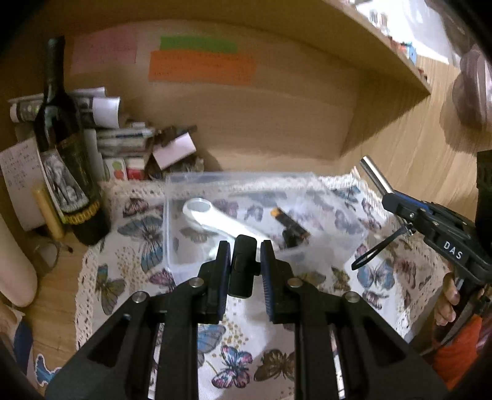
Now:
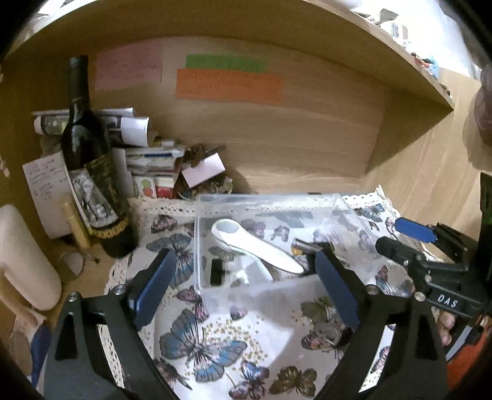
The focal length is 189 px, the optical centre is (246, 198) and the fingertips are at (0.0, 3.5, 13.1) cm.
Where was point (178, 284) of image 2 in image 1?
[151, 267]
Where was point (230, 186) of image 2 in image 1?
[201, 167]
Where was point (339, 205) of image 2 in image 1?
[313, 185]
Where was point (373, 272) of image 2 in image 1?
[351, 250]
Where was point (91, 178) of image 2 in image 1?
[62, 159]
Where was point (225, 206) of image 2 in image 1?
[196, 186]
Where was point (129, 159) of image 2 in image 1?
[100, 141]
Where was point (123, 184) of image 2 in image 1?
[94, 167]
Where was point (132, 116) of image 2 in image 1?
[103, 97]
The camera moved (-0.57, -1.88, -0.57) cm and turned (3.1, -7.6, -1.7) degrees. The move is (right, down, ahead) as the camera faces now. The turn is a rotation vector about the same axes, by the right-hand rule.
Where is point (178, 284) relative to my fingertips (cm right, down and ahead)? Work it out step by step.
Same point in image 1: (151, 267)
Lens distortion: too large to triangulate
Depth by eye ≈ 22.5 cm
Right of the camera ≈ -9.1 cm
Down from the camera ≈ 11.6 cm
Offset = (right, down, depth) - fingertips = (-9.1, 11.6, 22.5) - (0.0, 3.5, 13.1) = (-9.1, 8.1, 9.4) cm
Would the fingertips close on that exact spot? no
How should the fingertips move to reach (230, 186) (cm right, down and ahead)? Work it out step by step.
Same point in image 1: (201, 167)
Lens distortion: small
Corrected for the turn = (201, 167) rotated by (-3.1, 7.6, 1.7) degrees = (228, 177)
Parallax in y = 177 - 186 = -9 px, too small to triangulate
Depth by eye ≈ 36.5 cm
Right of the camera = (x - centre x) * depth / focal length = (230 - 246) * 36.5 / 189 = -3.1 cm
Down from the camera = (y - centre y) * depth / focal length = (186 - 198) * 36.5 / 189 = -2.3 cm
Offset = (right, down, depth) - fingertips = (-3.1, -2.3, 36.5) - (0.0, 3.5, 13.1) = (-3.1, -5.8, 23.4) cm
Would the fingertips close on that exact spot? no
